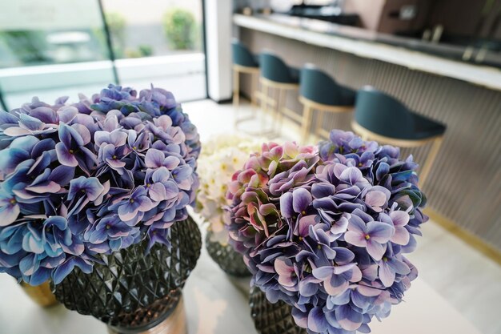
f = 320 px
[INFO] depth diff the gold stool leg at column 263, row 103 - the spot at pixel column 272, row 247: 2.37 metres
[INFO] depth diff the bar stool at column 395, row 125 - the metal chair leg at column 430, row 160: -0.26 metres
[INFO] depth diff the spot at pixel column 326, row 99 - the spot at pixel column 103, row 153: 1.34 metres
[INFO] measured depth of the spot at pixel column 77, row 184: 0.54 metres
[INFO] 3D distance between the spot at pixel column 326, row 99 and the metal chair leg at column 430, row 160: 0.67 metres
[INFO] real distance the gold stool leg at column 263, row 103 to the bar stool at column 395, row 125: 1.57 metres
